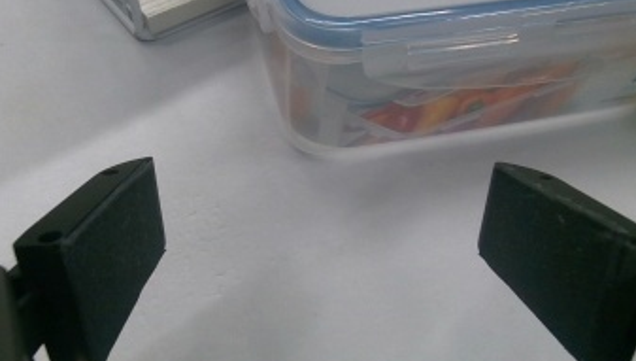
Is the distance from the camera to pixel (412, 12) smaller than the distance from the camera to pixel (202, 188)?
yes
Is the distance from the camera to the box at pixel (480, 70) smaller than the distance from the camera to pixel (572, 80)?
yes
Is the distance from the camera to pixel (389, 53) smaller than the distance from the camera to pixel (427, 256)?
yes
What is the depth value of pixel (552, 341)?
13.9 centimeters
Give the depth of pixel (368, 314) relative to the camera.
13.7 centimeters
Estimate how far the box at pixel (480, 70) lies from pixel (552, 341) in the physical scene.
9.3 centimeters
